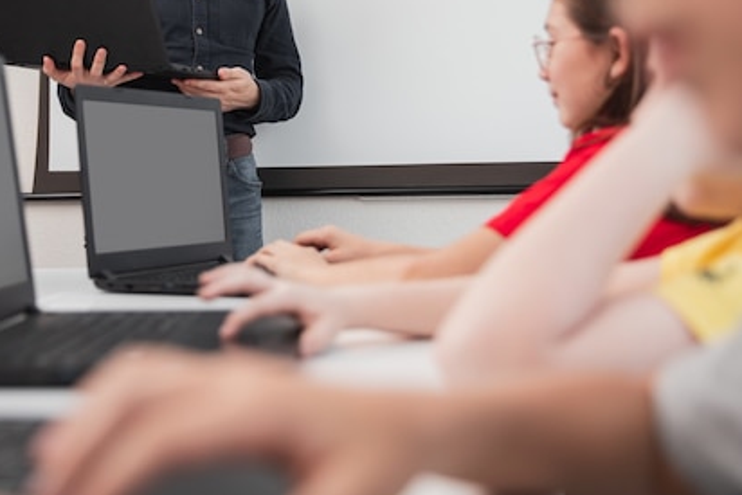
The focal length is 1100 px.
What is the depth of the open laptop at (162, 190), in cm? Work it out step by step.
Edge pixels: (153, 91), (153, 294)
True size: about 30.6 cm
Apparent size = 294 - 91 = 203 px
Depth = focal length * true size / apparent size = 1100 * 30.6 / 203 = 165.8 cm
